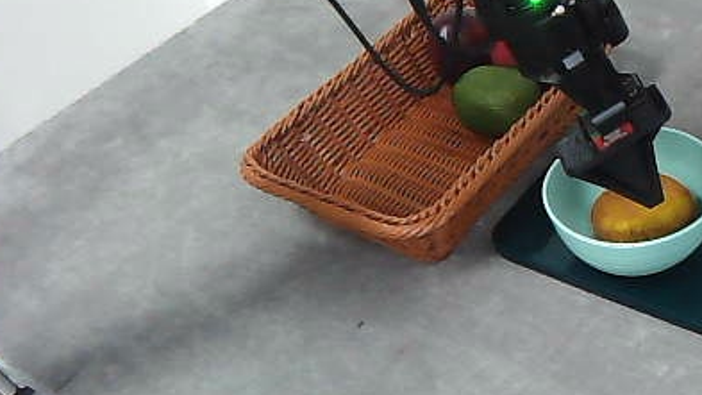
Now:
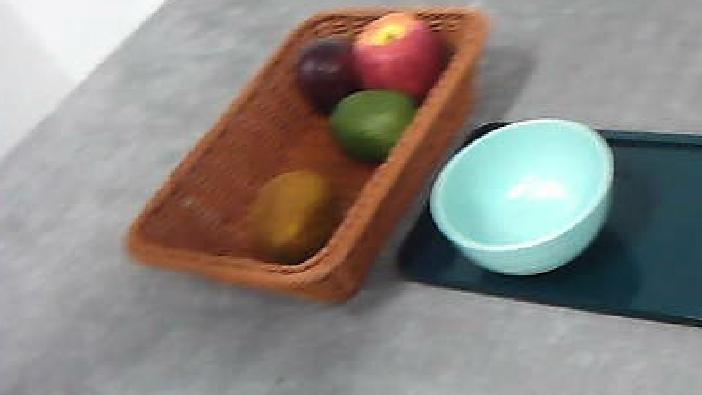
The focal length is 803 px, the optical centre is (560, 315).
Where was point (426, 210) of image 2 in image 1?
[531, 191]
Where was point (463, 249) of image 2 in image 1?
[561, 236]
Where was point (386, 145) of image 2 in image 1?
[505, 122]
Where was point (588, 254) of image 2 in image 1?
[681, 268]
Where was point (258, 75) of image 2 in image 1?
[396, 30]
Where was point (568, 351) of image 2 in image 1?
[644, 358]
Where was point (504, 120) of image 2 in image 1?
hidden
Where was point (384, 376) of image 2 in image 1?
[460, 342]
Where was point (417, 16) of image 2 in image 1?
hidden
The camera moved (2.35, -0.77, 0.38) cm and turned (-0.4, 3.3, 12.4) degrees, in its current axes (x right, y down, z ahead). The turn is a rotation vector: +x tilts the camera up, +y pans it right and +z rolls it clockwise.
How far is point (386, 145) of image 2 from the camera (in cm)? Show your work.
In image 1: (505, 122)
Lens distortion: small
Without the rotation = (505, 122) rotated by (0.4, -3.3, -12.4) degrees = (417, 136)
Disparity in x = 417 - 386 = 31 px
Pixels from centre = 417 - 560 = -143 px
Depth = (focal length * move right - pixels from centre * move ahead) / disparity = (803 * 2.35 - (-143) * 0.38) / 31 = (1887.05 - (-54.34)) / 31 = 1941.39 / 31 = 62.6 cm
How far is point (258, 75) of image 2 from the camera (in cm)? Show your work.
In image 1: (396, 30)
Lens distortion: small
Without the rotation = (396, 30) rotated by (0.4, -3.3, -12.4) degrees = (288, 67)
Disparity in x = 288 - 258 = 30 px
Pixels from centre = 288 - 560 = -272 px
Depth = (focal length * move right - pixels from centre * move ahead) / disparity = (803 * 2.35 - (-272) * 0.38) / 30 = (1887.05 - (-103.36)) / 30 = 1990.41 / 30 = 66.3 cm
